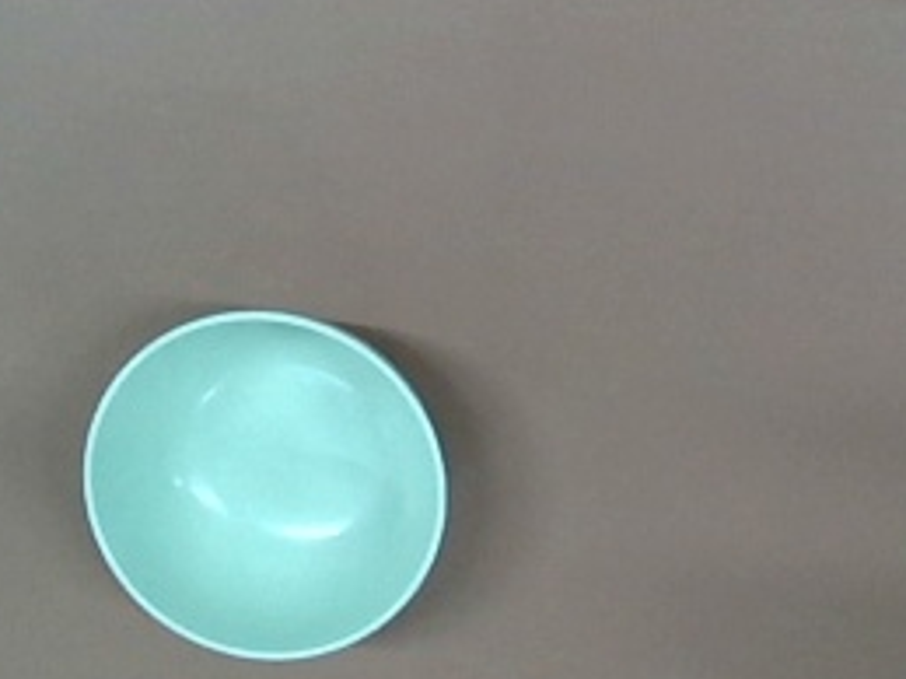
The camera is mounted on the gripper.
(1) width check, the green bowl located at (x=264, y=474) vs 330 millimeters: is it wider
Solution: No.
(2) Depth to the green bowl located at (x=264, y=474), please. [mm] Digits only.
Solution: 550
